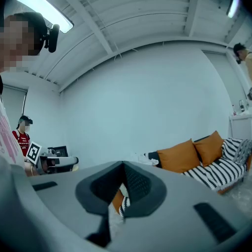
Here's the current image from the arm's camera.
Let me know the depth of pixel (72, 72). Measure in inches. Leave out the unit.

52.7

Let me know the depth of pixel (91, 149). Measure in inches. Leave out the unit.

50.0

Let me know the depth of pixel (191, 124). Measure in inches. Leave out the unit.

33.7

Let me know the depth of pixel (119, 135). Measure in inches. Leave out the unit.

44.9

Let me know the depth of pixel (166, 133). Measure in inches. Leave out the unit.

37.7

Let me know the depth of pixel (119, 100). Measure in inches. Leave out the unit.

45.9

